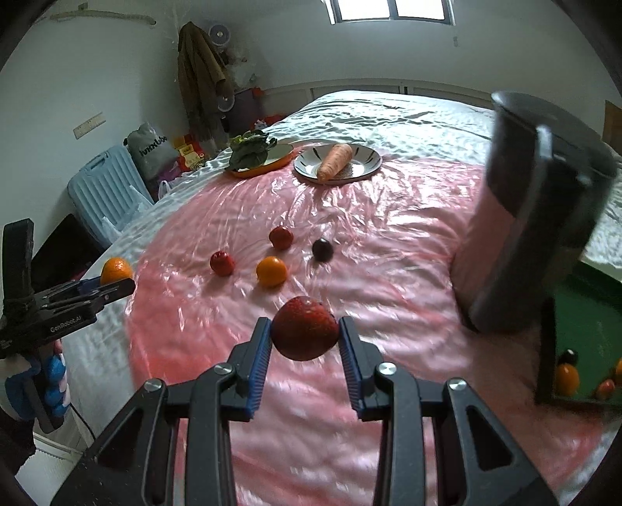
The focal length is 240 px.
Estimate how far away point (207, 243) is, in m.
0.371
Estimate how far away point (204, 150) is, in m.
1.753
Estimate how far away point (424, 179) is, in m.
0.383
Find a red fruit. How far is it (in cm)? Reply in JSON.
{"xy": [303, 331], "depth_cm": 10.4}
